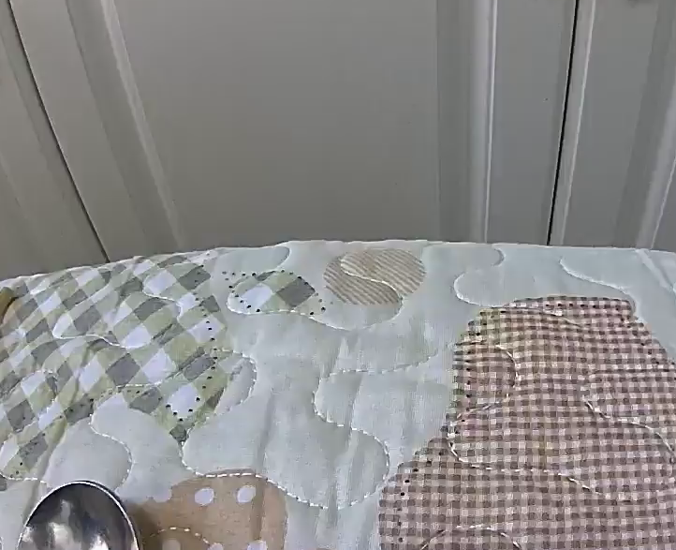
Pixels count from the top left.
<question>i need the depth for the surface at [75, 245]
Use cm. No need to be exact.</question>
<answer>57 centimeters</answer>
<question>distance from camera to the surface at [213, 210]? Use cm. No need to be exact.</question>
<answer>53 centimeters</answer>
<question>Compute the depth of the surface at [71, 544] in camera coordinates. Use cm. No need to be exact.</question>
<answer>11 centimeters</answer>
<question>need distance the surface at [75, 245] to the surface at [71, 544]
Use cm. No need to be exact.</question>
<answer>52 centimeters</answer>
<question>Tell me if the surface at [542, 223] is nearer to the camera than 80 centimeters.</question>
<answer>yes</answer>
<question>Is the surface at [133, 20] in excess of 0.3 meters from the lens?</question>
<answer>yes</answer>
